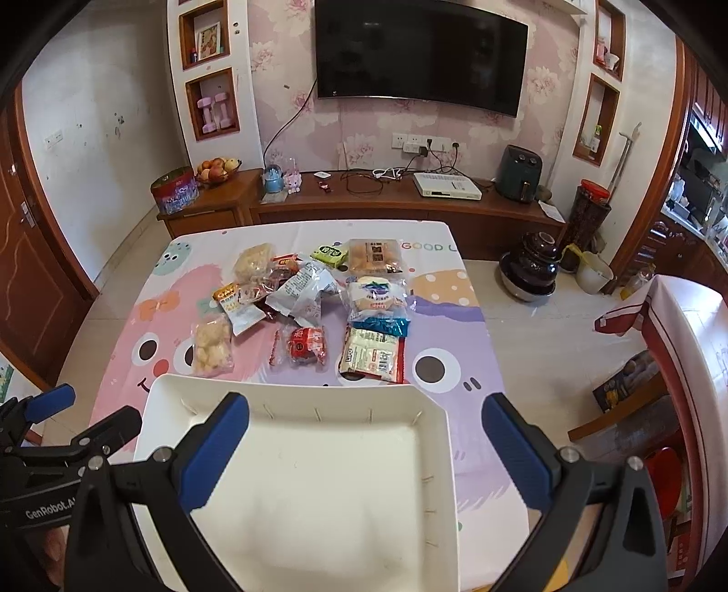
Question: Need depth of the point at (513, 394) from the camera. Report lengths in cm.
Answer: The point at (513, 394) lies at roughly 103.5cm from the camera.

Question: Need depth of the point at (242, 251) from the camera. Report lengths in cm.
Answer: The point at (242, 251) lies at roughly 52.2cm from the camera.

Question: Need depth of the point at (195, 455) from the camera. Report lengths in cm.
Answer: The point at (195, 455) lies at roughly 6.7cm from the camera.

